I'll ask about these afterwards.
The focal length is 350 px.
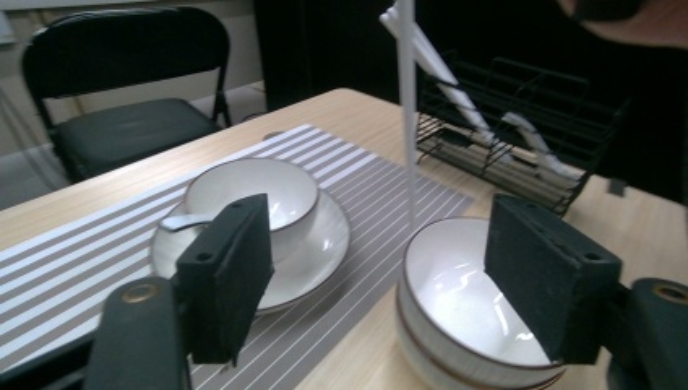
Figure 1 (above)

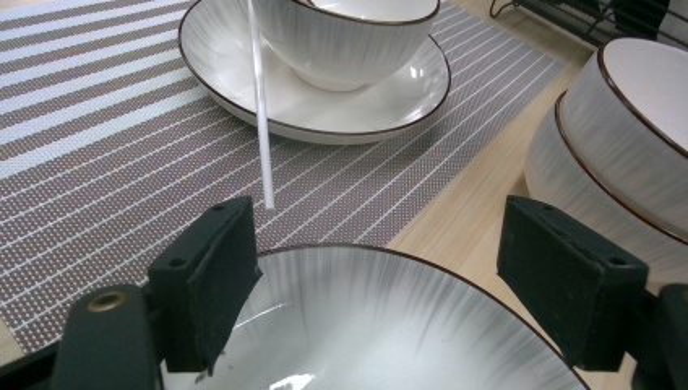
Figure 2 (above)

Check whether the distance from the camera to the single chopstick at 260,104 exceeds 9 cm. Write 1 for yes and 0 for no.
1
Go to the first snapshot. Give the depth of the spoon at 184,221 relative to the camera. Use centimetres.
25.1
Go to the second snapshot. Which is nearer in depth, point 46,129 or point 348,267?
point 348,267
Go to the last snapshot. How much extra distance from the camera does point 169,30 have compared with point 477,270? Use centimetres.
7.7
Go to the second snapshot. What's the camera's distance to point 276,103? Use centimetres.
22.6
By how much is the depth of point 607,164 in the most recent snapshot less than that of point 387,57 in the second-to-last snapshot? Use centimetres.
117.0
